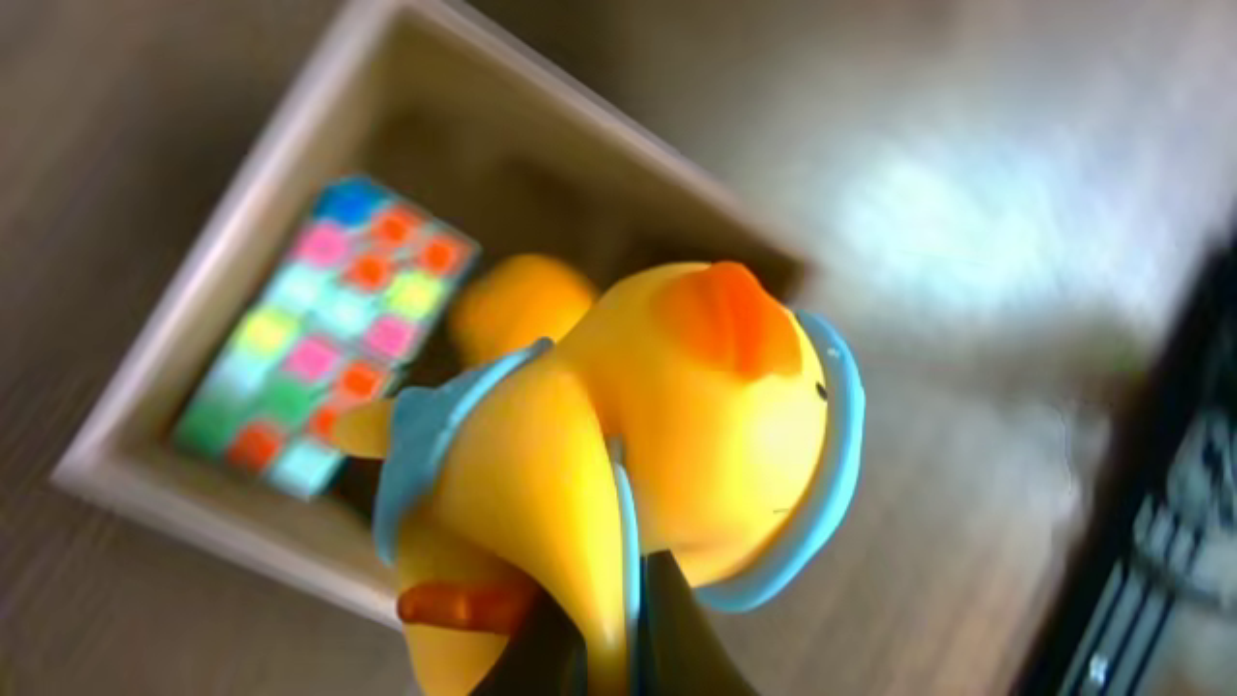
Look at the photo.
- How long is the block at (325,333) in inches?
- 4.8 in.
- In this image, is the block at (325,333) narrower than 1.1 in?
- No.
- I'd like the distance from the camera to the container at (194,331). Use inches.
- 8.2 in.
- Based on this photo, what's the distance between the container at (194,331) and the block at (325,333) in inches?
- 1.8 in.
